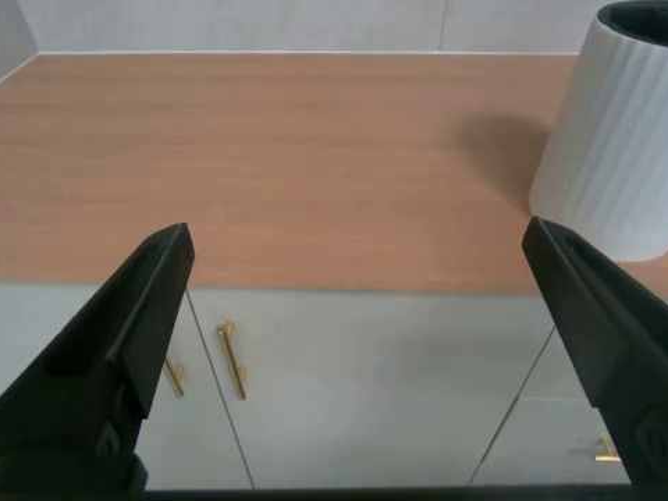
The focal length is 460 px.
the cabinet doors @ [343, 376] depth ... 56.9 centimeters
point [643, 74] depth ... 33.8 centimeters
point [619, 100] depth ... 35.8 centimeters
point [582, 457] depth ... 81.0 centimeters
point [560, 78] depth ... 76.4 centimeters
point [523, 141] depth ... 61.5 centimeters
